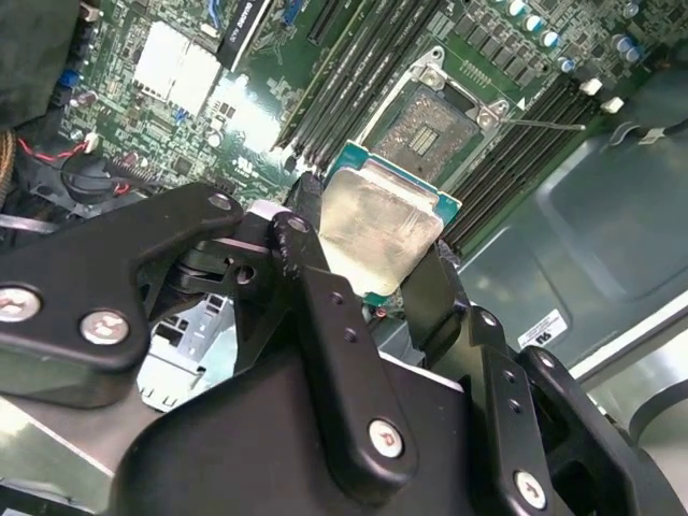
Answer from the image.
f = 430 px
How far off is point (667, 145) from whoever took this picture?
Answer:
23.5cm
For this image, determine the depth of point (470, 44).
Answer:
25.8cm
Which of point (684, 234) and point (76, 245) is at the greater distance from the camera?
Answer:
Point (684, 234)
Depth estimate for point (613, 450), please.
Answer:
8.8cm
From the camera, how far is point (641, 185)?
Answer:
23.7cm
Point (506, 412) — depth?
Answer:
8.1cm
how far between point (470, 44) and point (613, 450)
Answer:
24.1cm
